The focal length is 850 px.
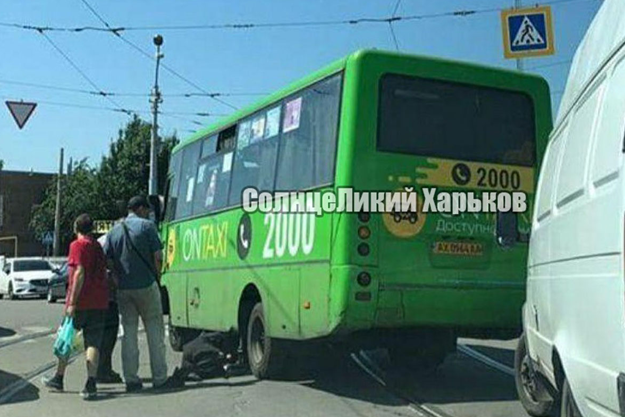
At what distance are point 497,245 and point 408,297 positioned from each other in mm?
1102

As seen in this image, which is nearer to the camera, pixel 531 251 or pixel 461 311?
pixel 531 251

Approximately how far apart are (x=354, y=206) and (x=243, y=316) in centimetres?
290

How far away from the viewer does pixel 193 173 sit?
12677mm

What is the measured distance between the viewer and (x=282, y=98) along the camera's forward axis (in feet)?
31.0

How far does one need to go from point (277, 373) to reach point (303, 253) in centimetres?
161

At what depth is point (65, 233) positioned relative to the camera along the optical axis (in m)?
57.5

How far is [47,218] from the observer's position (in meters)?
57.8

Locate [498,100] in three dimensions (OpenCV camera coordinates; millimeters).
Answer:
(1888, -1099, 8626)

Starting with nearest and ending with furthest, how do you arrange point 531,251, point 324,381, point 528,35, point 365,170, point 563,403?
point 563,403 < point 531,251 < point 365,170 < point 324,381 < point 528,35

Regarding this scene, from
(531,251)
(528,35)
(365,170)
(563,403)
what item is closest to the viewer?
(563,403)

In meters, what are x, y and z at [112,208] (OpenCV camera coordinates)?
(-12.50, 0.02, 52.98)

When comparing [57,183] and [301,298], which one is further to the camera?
[57,183]

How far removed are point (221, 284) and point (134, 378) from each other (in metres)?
2.13

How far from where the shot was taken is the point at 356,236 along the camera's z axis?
307 inches

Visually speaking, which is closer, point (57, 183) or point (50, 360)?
point (50, 360)

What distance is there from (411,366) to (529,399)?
10.9 feet

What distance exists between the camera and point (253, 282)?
9.64m

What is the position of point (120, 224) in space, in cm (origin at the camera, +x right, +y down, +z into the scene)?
(-209, 18, 922)

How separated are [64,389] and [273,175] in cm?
322

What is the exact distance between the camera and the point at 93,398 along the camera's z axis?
8414mm

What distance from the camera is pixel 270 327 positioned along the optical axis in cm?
899

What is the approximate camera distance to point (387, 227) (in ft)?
26.1
